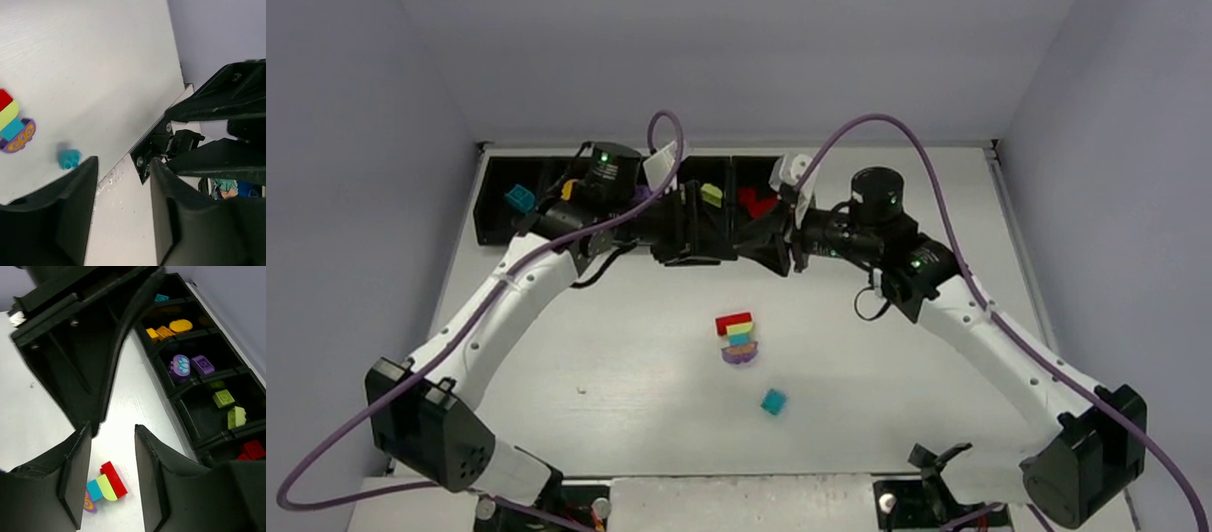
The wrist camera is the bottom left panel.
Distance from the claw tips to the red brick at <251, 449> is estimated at 40 centimeters.
